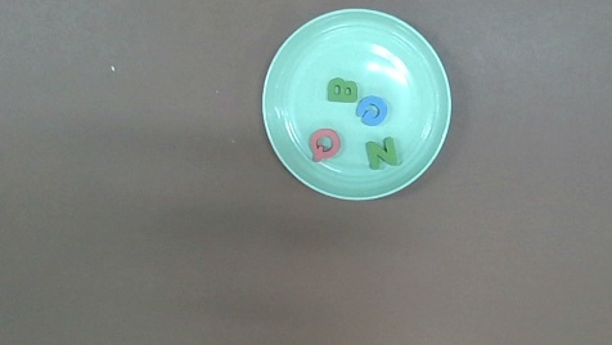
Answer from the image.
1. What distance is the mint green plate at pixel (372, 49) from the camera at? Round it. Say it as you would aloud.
Fifty-three centimetres
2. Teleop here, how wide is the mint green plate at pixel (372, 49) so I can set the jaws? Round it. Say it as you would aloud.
Twenty centimetres
